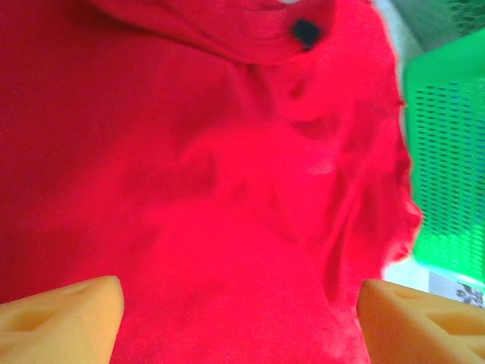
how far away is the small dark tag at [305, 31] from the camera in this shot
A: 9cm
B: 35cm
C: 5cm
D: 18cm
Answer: D
